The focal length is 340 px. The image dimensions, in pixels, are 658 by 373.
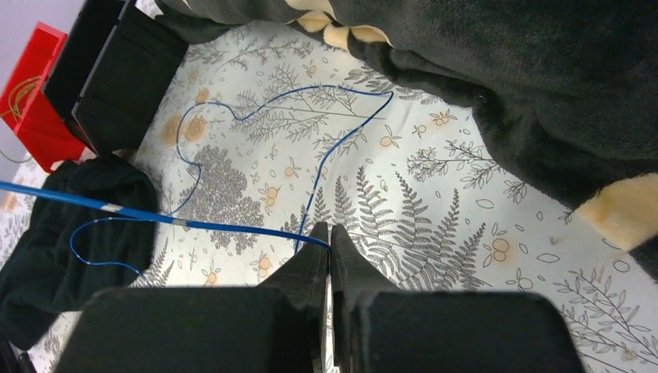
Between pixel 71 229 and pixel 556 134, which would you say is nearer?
pixel 556 134

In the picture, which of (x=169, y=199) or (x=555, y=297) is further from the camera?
(x=169, y=199)

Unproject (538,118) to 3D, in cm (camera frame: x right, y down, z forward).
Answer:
(10.7, -3.7, 17.3)

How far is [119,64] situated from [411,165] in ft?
1.084

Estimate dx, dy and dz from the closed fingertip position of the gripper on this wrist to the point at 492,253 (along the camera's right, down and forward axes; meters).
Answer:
(0.097, 0.020, 0.051)

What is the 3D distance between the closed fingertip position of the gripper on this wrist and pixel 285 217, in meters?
0.137

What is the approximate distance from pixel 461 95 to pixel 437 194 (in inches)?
2.62

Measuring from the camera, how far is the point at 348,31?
0.851ft

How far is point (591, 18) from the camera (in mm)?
116

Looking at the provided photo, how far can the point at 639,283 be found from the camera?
0.545ft

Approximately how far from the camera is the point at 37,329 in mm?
399

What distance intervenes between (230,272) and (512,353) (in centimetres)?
29.2

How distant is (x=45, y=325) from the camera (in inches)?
15.83

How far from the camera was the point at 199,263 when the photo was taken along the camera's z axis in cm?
31.5

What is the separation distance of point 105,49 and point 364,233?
0.327 meters

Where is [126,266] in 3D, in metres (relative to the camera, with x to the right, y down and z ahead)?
(-0.210, 0.077, 0.338)

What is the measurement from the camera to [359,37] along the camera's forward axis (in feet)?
0.828

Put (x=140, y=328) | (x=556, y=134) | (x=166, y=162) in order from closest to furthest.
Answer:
1. (x=140, y=328)
2. (x=556, y=134)
3. (x=166, y=162)

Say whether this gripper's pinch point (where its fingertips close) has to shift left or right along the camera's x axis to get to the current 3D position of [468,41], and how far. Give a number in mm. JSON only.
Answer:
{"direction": "right", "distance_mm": 64}

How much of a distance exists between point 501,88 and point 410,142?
72mm

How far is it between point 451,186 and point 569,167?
6.8 cm

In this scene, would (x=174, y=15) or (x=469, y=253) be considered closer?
(x=469, y=253)

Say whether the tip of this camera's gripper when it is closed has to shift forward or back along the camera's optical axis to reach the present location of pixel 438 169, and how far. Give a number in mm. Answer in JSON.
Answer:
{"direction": "forward", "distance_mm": 79}

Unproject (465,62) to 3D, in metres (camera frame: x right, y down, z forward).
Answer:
(0.070, -0.066, 0.173)

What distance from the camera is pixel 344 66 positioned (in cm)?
29.0

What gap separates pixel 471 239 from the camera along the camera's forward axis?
0.683 ft

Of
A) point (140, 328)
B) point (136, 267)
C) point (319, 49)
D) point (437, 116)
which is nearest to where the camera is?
point (140, 328)
